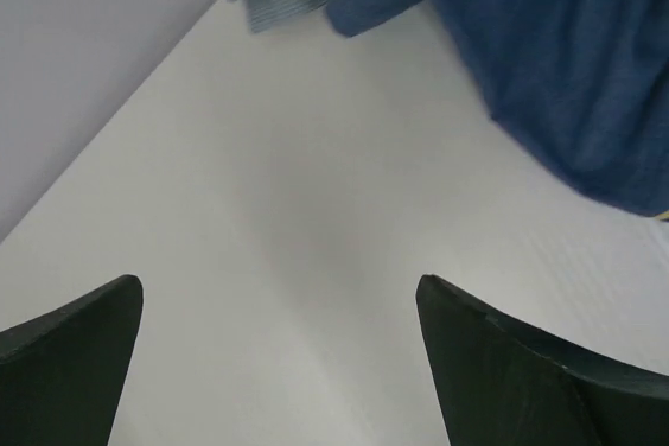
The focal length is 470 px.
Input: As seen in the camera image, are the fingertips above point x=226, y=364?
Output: Yes.
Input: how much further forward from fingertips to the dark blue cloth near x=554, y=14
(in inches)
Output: 6.5in.
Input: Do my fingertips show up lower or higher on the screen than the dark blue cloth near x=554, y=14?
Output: The fingertips are lower in the picture.
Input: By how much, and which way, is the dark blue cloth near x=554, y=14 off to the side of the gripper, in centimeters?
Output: Roughly 15.0cm right for the dark blue cloth near x=554, y=14.
